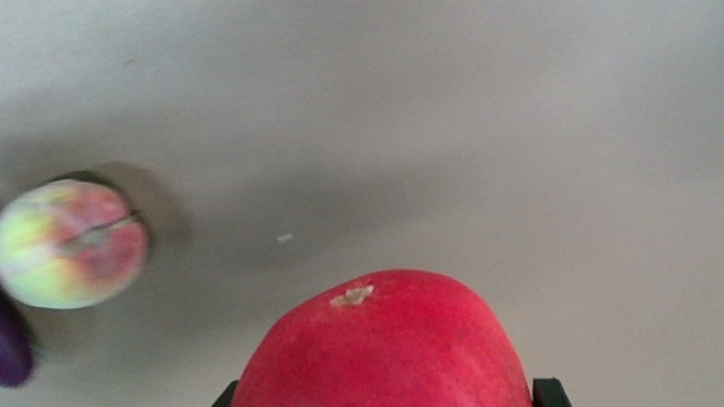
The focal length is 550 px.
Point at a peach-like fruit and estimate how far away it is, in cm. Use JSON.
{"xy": [69, 243], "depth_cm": 31.1}
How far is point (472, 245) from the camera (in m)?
0.357
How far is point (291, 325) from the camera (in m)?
0.126
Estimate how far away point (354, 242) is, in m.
0.364
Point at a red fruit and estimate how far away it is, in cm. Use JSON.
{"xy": [387, 406], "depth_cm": 10.3}
